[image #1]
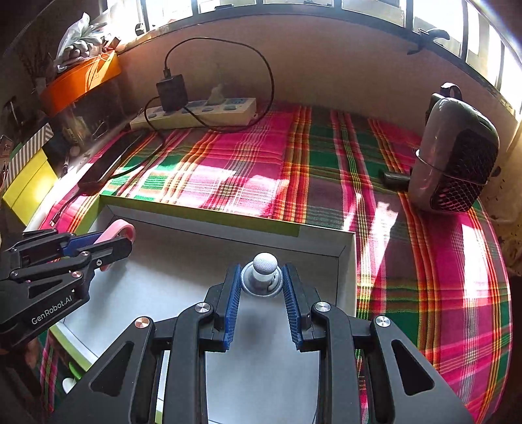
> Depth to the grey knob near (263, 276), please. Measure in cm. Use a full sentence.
The range from the camera to the grey knob near (263, 276) is 10.6 cm.
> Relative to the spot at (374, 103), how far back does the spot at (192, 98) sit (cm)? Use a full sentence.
The additional distance from the camera to the spot at (192, 98), beyond the spot at (374, 103), is 8.7 cm.
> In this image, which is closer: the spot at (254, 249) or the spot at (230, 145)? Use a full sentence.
From the camera's viewpoint, the closer of the spot at (254, 249) and the spot at (230, 145) is the spot at (254, 249).
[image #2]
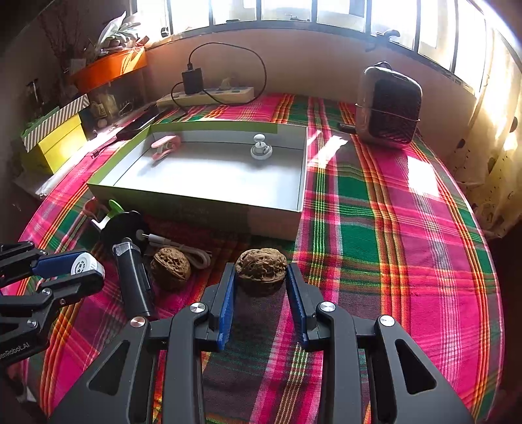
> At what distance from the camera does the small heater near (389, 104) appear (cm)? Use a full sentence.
Looking through the camera, the small heater near (389, 104) is about 21.8 cm away.
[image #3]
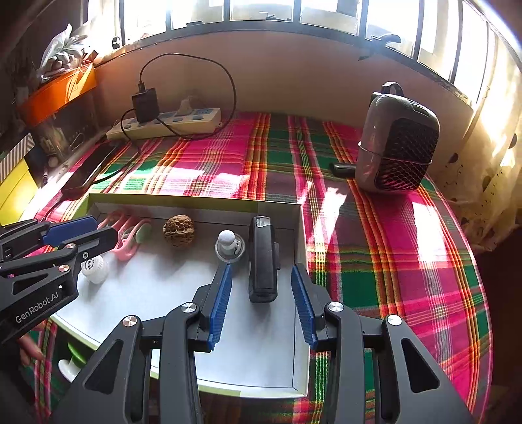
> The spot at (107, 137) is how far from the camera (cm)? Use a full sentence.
The spot at (107, 137) appears at a camera distance of 32.0 cm.
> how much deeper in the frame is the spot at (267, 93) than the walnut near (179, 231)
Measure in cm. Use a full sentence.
Seen from the camera, the spot at (267, 93) lies further off than the walnut near (179, 231) by about 21.5 cm.
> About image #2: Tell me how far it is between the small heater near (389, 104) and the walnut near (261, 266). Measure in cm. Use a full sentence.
The Euclidean distance from the small heater near (389, 104) to the walnut near (261, 266) measures 29.6 cm.
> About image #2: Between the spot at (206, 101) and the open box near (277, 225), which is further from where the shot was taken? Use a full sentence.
Ranking the open box near (277, 225) and the spot at (206, 101) by depth, the farther comes out as the spot at (206, 101).
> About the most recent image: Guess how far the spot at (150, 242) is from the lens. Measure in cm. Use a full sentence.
Looking through the camera, the spot at (150, 242) is about 17.5 cm away.
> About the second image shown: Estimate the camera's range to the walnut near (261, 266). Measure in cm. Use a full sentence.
The z-distance from the camera to the walnut near (261, 266) is 10.5 cm.
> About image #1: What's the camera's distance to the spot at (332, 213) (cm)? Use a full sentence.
The z-distance from the camera to the spot at (332, 213) is 17.9 cm.
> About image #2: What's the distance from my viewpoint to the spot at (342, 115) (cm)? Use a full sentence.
The range from the camera to the spot at (342, 115) is 36.7 cm.
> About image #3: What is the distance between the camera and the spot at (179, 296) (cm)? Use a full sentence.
The camera is separated from the spot at (179, 296) by 14.5 cm.
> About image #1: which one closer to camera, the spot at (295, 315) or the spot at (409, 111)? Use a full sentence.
Of the spot at (295, 315) and the spot at (409, 111), the camera is closer to the spot at (295, 315).
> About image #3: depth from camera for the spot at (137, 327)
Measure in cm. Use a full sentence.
The spot at (137, 327) lies at roughly 6.1 cm from the camera.
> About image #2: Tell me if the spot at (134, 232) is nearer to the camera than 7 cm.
no
